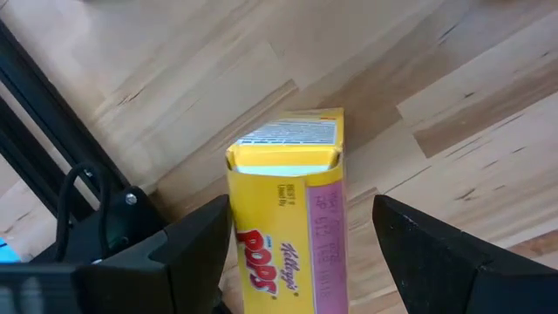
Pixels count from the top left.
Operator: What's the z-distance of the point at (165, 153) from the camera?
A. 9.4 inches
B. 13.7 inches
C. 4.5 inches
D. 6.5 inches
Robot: A.
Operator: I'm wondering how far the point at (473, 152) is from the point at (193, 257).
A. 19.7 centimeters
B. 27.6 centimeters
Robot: A.
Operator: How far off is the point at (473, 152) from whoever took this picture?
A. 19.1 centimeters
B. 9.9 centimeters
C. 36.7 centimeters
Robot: A.
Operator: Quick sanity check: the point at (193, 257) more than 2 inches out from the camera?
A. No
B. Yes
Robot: B.
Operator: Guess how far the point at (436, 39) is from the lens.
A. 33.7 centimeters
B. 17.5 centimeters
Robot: B.
